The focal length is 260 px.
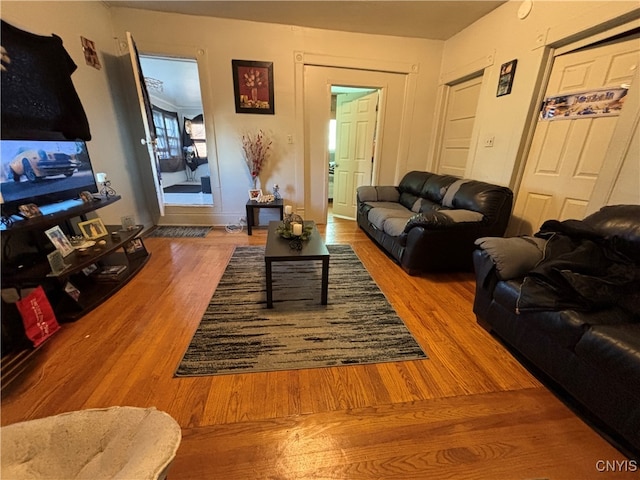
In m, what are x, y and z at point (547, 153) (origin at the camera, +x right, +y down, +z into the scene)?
(2.18, -0.83, 2.50)

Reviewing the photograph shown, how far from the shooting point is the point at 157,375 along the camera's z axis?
143 centimetres

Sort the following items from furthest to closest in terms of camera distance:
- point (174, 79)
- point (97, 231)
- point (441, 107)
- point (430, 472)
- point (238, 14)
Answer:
point (174, 79) > point (441, 107) > point (238, 14) > point (97, 231) > point (430, 472)

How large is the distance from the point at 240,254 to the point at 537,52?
357cm

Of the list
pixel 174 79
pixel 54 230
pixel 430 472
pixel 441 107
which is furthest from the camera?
pixel 174 79

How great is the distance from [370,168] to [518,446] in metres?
3.69

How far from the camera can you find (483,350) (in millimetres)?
1679

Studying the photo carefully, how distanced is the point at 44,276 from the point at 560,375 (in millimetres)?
3007

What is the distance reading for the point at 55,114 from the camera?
2068 mm

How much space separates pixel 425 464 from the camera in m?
1.07

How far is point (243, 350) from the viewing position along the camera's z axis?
5.32 ft

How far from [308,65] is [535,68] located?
101 inches

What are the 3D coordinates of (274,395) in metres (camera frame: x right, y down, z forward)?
(-0.23, 0.80, 1.34)

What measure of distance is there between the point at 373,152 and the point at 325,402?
3650 mm

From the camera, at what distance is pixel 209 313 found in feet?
6.40

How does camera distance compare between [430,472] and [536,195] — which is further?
[536,195]

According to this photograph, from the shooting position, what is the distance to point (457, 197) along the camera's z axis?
280cm

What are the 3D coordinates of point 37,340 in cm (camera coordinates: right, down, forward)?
(-168, 60, 155)

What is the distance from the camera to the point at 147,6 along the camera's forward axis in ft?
9.83

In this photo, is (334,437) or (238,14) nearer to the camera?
(334,437)

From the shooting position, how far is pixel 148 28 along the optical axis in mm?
3139

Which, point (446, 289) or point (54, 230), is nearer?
point (54, 230)

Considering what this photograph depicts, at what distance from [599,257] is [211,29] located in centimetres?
434
